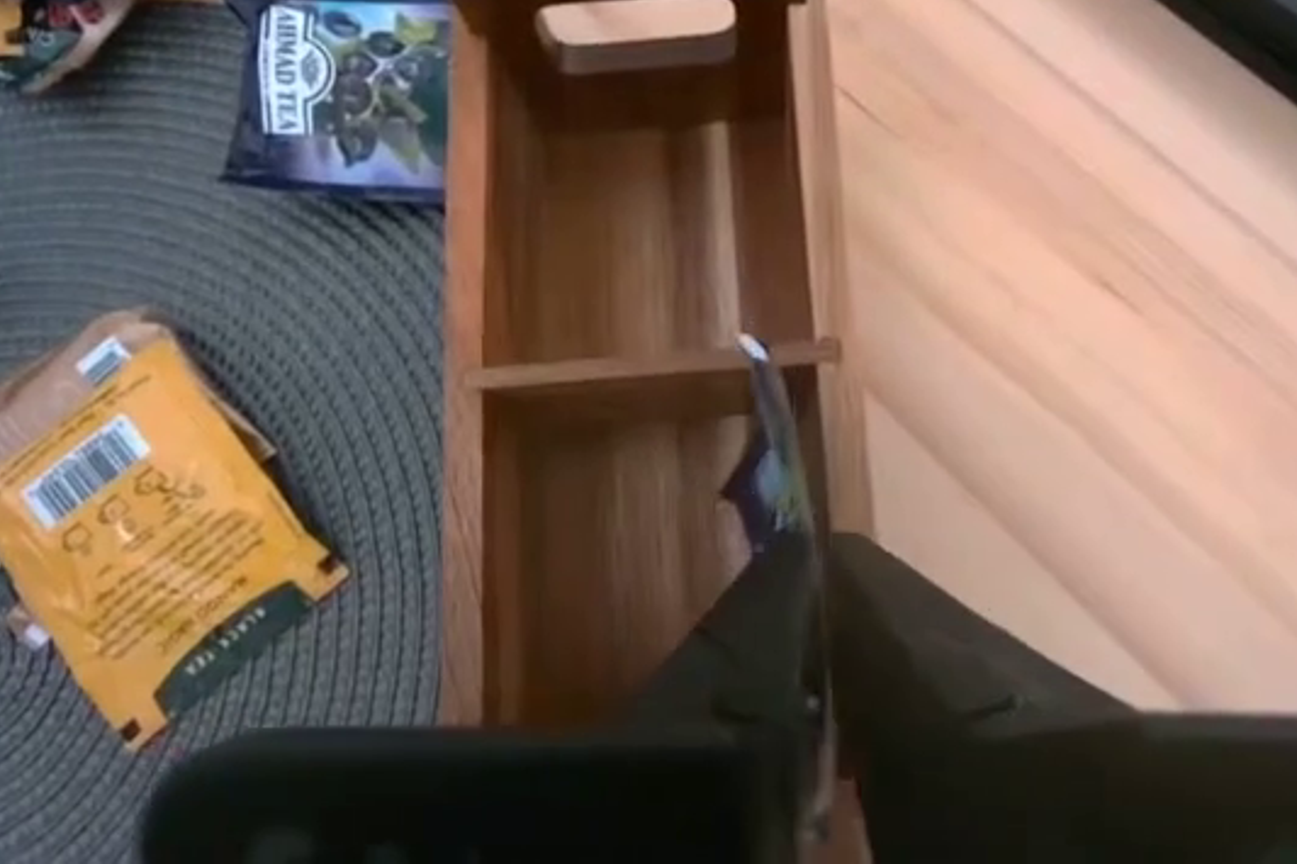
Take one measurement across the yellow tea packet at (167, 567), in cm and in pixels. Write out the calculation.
Actual size ≈ 7.4 cm
Opposite edges: (59, 421), (239, 663)
Size in pixels = √((239 − 59)² + (663 − 421)²) = 302 px
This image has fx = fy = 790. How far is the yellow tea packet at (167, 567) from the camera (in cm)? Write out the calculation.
Distance = focal length × actual size ÷ size in pixels = 790 × 7.4 ÷ 302 = 19.4 cm
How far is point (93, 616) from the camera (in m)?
0.186
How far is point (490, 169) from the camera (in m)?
0.158
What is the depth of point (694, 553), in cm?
18.0
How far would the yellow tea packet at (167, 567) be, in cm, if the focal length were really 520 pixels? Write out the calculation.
Distance = focal length × actual size ÷ size in pixels = 520 × 7.4 ÷ 302 = 12.7 cm
